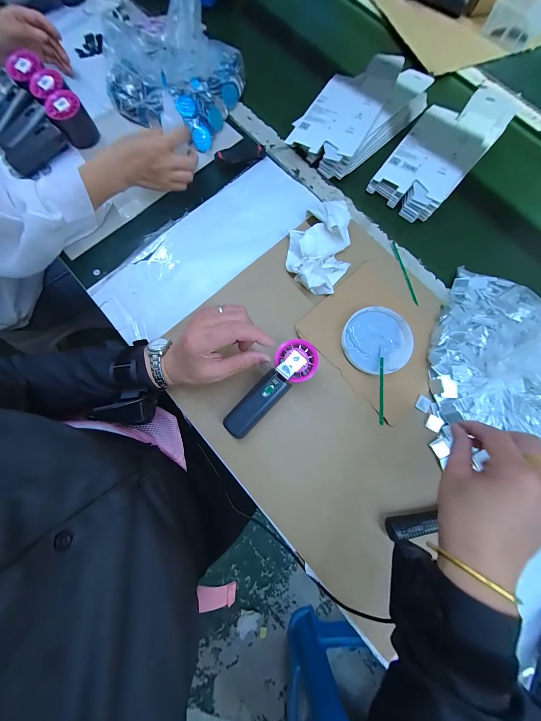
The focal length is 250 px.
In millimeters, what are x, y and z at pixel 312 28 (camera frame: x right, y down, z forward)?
(119, -929, 710)

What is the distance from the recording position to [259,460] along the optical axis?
0.373 meters

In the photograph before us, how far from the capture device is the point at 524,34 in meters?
0.534

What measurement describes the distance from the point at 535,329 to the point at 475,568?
345mm

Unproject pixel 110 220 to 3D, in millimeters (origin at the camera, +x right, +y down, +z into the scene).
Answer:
(-270, -236, 428)

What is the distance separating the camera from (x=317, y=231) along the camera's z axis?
0.398m

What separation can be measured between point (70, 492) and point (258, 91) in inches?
30.35

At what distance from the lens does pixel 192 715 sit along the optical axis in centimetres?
84.6

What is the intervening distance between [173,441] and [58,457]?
0.221 m

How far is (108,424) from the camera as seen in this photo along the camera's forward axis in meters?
0.311

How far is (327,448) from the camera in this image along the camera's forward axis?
37.0 centimetres

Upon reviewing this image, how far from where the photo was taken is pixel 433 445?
358 mm

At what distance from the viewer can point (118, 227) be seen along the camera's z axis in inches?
17.17

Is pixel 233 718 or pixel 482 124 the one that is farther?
pixel 233 718

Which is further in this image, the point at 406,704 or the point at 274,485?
the point at 274,485

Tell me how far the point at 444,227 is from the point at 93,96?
2.442 ft

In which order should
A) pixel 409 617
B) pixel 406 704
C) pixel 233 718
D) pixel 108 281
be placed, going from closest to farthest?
1. pixel 406 704
2. pixel 409 617
3. pixel 108 281
4. pixel 233 718

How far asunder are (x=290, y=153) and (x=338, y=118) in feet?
0.333

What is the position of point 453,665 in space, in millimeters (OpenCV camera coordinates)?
(133, 221, 184)

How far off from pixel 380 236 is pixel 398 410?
0.963ft

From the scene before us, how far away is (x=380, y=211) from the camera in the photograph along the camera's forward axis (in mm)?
478

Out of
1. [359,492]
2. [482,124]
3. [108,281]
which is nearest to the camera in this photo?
[359,492]

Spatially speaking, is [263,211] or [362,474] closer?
[362,474]
